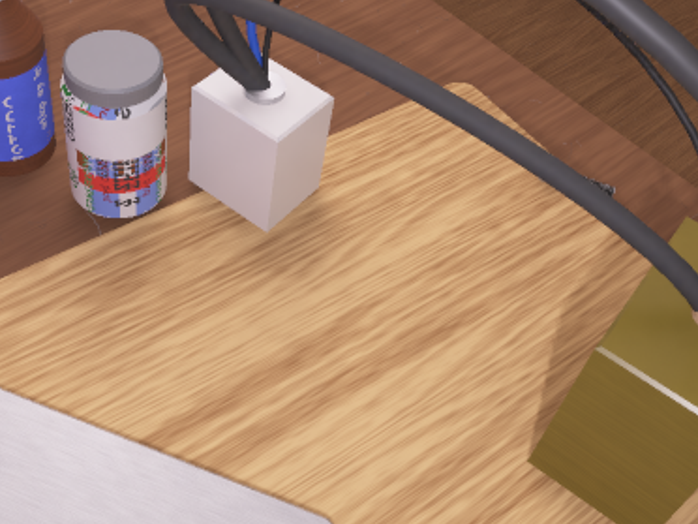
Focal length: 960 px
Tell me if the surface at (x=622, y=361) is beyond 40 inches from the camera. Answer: No.
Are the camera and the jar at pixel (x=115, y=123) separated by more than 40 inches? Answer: No.
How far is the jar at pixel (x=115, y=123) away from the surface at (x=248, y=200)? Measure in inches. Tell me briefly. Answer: Roughly 4.3 inches in a straight line.
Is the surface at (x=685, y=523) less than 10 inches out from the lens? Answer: No.
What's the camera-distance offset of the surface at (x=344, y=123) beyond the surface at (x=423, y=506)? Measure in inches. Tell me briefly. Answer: 7.4 inches more distance.
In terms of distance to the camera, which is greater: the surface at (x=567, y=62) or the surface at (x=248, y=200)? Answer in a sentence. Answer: My answer is the surface at (x=567, y=62).
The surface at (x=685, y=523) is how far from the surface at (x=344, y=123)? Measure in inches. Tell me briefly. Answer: approx 14.3 inches
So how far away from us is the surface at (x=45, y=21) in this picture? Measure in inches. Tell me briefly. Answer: Roughly 29.6 inches.
